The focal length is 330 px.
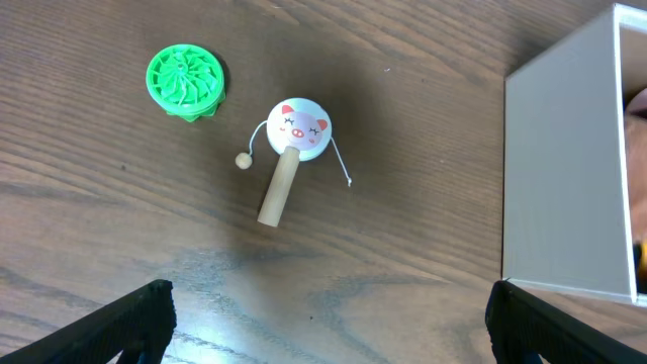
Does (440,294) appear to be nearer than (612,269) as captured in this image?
No

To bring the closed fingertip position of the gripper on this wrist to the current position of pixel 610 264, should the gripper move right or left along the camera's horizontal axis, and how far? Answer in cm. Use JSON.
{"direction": "right", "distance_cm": 15.8}

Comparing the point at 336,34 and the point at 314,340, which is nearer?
the point at 314,340

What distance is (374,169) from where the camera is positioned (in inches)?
10.54

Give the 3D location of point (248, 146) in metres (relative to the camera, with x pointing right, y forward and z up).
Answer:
(-0.060, 0.252, 0.028)

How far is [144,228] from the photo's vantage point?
227mm

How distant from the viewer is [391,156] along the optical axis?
0.272m

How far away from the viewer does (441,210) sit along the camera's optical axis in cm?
27.2

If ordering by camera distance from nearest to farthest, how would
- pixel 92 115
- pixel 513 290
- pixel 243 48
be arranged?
pixel 513 290 → pixel 92 115 → pixel 243 48

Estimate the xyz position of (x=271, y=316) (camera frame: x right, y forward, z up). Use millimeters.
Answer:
(-39, 232, -95)

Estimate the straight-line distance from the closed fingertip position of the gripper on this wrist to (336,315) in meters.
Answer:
0.159

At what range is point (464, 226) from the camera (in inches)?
10.74

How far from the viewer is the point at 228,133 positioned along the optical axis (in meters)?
0.251

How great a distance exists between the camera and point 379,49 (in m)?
0.290

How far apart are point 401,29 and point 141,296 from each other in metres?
0.297

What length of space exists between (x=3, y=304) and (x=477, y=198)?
1.136 feet

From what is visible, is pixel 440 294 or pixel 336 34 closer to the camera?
pixel 440 294

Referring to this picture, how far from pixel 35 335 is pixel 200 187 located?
13.4 centimetres

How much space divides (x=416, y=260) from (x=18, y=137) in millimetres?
299

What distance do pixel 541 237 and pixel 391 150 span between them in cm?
12.6

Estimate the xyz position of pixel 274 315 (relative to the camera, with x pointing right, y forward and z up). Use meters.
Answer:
(-0.037, 0.232, -0.095)

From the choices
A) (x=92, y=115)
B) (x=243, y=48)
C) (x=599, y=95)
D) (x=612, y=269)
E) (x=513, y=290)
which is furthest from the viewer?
(x=243, y=48)

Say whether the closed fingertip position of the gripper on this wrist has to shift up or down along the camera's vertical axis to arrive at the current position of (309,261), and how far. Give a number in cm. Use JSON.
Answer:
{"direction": "down", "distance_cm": 2.5}

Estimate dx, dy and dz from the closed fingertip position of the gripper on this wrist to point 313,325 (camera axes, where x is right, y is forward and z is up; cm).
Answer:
(-0.8, 14.1, -6.9)

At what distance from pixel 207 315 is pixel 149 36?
21.5cm

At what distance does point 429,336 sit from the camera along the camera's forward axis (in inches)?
9.85

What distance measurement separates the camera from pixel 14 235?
0.212 m
